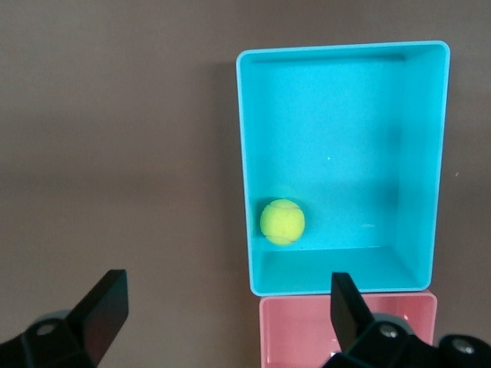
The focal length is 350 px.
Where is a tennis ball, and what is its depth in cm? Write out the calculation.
Position in the image: (282, 221)
Opposite edges: (282, 198), (282, 245)
Span in pixels = 245 - 198 = 47 px
True span ≈ 6.6 cm
Distance from the camera = focal length × true span / span in pixels = 350 × 6.6 / 47 = 49.1 cm
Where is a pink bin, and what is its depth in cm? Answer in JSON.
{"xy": [280, 323], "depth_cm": 59.2}
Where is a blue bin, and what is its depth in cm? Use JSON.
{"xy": [420, 170], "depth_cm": 45.7}
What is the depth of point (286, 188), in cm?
53.6
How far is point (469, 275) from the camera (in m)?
0.568
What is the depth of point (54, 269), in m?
0.576
